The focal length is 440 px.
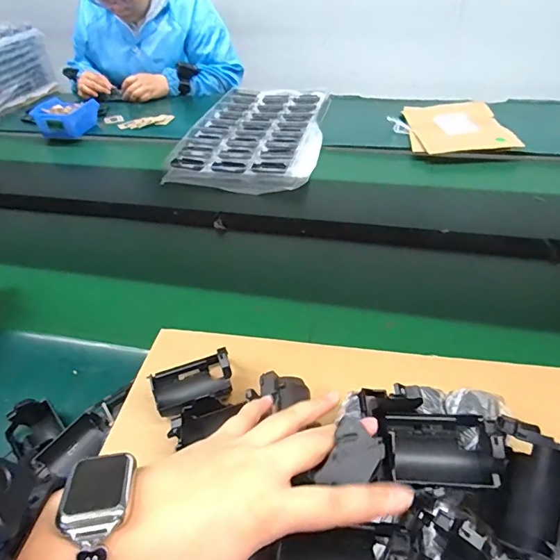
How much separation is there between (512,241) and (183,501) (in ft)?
2.24

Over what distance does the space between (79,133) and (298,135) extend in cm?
57.1

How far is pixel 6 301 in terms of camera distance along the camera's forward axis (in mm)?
675

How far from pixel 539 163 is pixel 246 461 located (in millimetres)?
974

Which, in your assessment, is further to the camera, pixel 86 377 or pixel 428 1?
pixel 428 1

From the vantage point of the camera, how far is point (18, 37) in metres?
1.34

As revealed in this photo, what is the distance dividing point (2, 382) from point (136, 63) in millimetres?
1242

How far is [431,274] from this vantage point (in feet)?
2.45

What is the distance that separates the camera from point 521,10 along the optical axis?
223.6 cm

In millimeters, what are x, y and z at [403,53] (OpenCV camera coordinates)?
(713, -1312, 2517)

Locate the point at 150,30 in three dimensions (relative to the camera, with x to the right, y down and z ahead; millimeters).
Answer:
(-417, -801, 1399)

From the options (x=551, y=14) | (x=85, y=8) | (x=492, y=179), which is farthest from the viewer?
(x=551, y=14)

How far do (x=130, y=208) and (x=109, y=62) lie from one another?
86.0cm

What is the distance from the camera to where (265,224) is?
785mm

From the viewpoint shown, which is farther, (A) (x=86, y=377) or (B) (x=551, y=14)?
(B) (x=551, y=14)

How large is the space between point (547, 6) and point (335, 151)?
199.2 centimetres

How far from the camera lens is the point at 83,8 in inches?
54.12

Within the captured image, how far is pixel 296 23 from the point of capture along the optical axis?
250.7 centimetres

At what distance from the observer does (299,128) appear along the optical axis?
3.556ft

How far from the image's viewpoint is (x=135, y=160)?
3.962 feet

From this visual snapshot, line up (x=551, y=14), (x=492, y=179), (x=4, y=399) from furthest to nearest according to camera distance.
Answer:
(x=551, y=14) > (x=492, y=179) > (x=4, y=399)

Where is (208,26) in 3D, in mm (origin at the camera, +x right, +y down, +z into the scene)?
(-229, -810, 1388)
